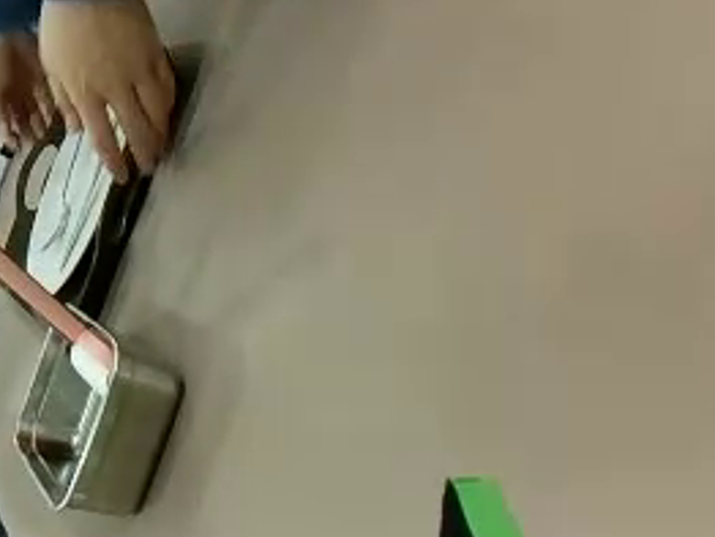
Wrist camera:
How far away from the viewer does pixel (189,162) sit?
From where the picture was taken, pixel (189,162) is about 31.6 inches away.
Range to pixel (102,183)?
The depth of pixel (102,183) is 35.7 inches.
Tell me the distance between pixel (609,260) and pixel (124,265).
Going straight from pixel (609,260) to pixel (124,265) covers 21.8 inches.
